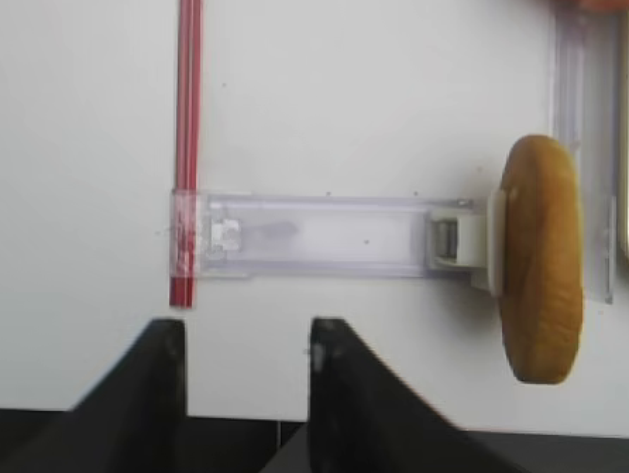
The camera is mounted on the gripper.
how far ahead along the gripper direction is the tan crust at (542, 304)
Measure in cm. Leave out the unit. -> 8.8
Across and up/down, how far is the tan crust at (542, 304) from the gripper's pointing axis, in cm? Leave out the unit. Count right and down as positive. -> 9.3, 3.7
